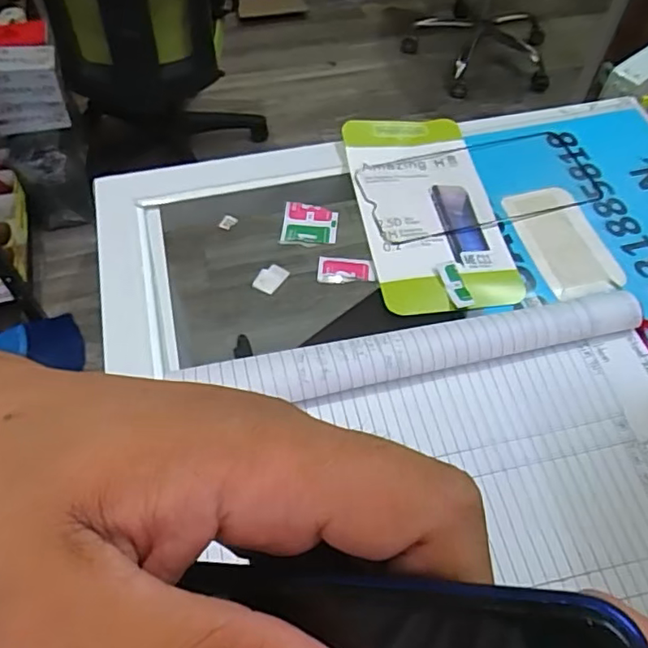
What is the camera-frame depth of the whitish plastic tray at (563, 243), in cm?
37.0
